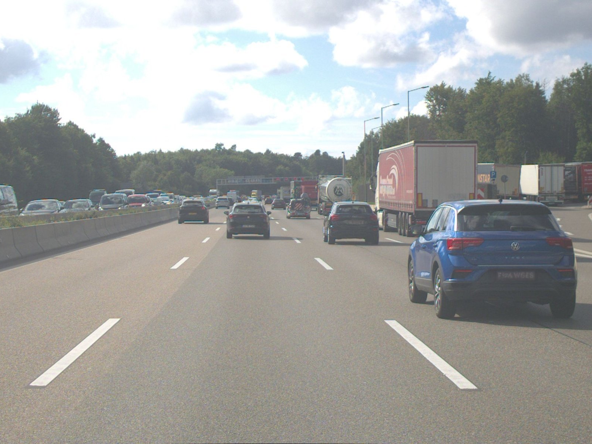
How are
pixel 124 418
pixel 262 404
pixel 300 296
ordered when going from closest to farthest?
pixel 124 418, pixel 262 404, pixel 300 296

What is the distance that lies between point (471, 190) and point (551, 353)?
37.4 meters

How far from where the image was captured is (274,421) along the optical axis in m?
8.79

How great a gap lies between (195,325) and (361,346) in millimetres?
2790

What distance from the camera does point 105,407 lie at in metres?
9.31

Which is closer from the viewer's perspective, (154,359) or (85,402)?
(85,402)

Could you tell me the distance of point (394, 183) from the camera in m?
63.7

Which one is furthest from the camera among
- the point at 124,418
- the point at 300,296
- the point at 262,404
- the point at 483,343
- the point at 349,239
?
the point at 349,239

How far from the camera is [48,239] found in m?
36.4

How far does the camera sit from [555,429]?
8635mm

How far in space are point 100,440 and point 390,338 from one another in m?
6.68

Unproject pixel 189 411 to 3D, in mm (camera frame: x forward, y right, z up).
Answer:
(9003, -752, -1338)

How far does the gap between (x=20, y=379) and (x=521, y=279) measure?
629 centimetres

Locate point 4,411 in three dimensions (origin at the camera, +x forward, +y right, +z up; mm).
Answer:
(9171, -2118, -1364)

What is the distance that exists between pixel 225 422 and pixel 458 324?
7584 millimetres

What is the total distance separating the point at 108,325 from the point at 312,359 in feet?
12.8

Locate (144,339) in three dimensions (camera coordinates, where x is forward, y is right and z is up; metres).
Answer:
(13.86, -1.66, -1.28)

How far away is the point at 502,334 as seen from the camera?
14.6 metres

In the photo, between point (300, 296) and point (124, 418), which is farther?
point (300, 296)

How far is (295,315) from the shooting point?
17.1 meters

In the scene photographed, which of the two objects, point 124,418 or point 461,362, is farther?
point 461,362

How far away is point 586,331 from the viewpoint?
14730 mm

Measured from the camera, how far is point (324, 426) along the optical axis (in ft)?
28.5
